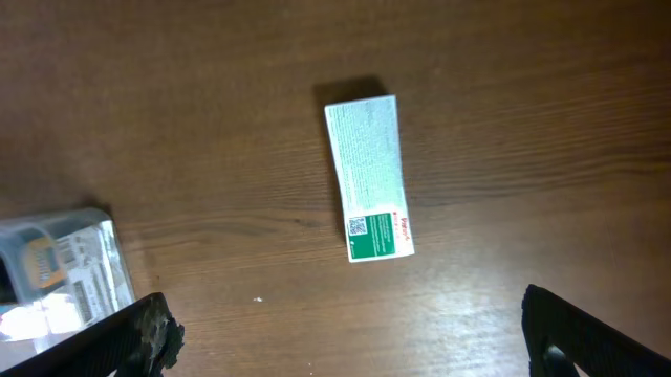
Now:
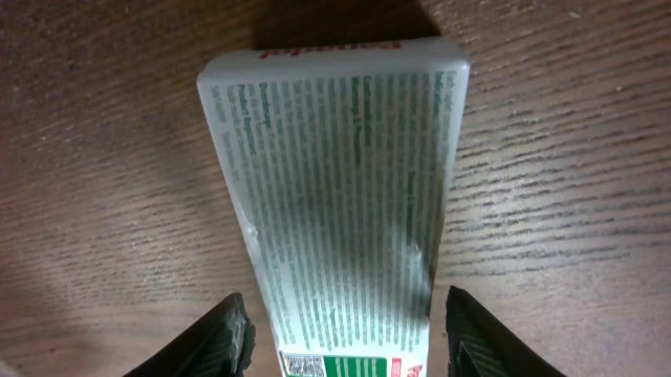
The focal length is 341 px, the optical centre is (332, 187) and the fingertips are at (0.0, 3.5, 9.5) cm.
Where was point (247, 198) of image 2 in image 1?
[337, 141]
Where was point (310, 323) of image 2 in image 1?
[359, 195]
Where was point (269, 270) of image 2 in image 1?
[344, 170]
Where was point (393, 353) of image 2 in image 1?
[393, 208]
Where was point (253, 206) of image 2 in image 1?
[338, 144]
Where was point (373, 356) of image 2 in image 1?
[385, 212]
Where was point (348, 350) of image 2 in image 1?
[374, 210]
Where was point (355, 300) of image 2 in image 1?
[375, 180]
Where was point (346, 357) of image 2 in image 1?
[374, 215]
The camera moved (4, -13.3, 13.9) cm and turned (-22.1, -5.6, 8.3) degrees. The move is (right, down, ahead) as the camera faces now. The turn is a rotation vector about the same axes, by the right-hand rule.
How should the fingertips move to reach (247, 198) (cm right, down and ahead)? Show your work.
In image 1: (337, 141)
Lens distortion: small
Corrected for the turn = (337, 141) rotated by (22.1, 5.6, -8.3) degrees = (356, -11)
Shift in y = -11 - 198 = -209 px
Pixels from centre = -11 - 187 = -198 px
Depth = (focal length * move down - pixels from centre * move ahead) / shift = (341 * (-13.3) - (-198) * 13.9) / (-209) = (-4535.3 - (-2752.2)) / (-209) = -1783.1 / (-209) = 8.5 cm
Right of the camera = (x - centre x) * depth / focal length = (247 - 332) * 8.5 / 341 = -2.1 cm
Down from the camera = (y - centre y) * depth / focal length = (198 - 187) * 8.5 / 341 = 0.3 cm
Offset = (right, down, depth) - fingertips = (-2.1, 0.3, 8.5) - (0.0, 3.5, 9.5) = (-2.1, -3.2, -1.0) cm
Between the fingers? no
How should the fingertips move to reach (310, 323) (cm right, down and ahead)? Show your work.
In image 1: (359, 195)
Lens distortion: small
Corrected for the turn = (359, 195) rotated by (22.1, 5.6, -8.3) degrees = (387, 50)
Shift in y = 50 - 323 = -273 px
Pixels from centre = 50 - 187 = -137 px
Depth = (focal length * move down - pixels from centre * move ahead) / shift = (341 * (-13.3) - (-137) * 13.9) / (-273) = (-4535.3 - (-1904.3)) / (-273) = -2631 / (-273) = 9.6 cm
Right of the camera = (x - centre x) * depth / focal length = (310 - 332) * 9.6 / 341 = -0.6 cm
Down from the camera = (y - centre y) * depth / focal length = (323 - 187) * 9.6 / 341 = 3.8 cm
Offset = (right, down, depth) - fingertips = (-0.6, 3.8, 9.6) - (0.0, 3.5, 9.5) = (-0.6, 0.3, 0.1) cm
Between the fingers? yes
